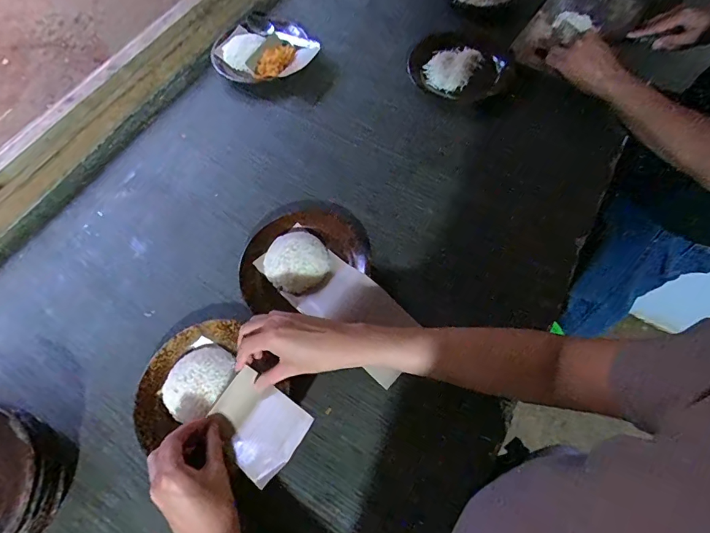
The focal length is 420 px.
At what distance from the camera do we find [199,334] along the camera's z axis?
1.845 feet

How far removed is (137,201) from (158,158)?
0.09m

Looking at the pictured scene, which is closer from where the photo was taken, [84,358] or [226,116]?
[84,358]

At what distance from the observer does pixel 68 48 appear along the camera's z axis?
2.25 meters

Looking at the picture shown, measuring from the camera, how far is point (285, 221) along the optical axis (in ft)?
2.10

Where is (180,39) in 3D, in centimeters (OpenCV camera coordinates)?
(-34.1, -44.4, 82.0)

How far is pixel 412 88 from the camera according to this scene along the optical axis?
75.1 centimetres

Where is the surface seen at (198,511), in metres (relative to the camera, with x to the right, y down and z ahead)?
(-0.155, 0.243, 0.415)

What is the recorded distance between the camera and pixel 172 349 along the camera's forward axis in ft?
1.81

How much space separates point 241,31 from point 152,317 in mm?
584

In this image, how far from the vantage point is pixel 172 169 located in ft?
2.36

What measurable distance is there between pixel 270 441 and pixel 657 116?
0.69 metres

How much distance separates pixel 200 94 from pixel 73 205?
29.6cm

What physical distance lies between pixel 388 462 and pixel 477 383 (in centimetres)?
14.5

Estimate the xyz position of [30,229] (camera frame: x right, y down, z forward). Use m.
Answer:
(-0.531, -0.060, 0.685)

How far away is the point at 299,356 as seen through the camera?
1.598 feet

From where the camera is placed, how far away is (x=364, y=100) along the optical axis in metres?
0.76

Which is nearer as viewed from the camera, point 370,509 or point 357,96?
point 370,509

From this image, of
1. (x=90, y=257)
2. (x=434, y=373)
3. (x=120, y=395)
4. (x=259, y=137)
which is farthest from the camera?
(x=259, y=137)

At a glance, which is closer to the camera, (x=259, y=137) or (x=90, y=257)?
(x=90, y=257)

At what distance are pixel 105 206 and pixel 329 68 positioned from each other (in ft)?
1.52

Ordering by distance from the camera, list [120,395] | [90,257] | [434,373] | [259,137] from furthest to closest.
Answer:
1. [259,137]
2. [90,257]
3. [120,395]
4. [434,373]

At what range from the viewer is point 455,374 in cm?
48.2
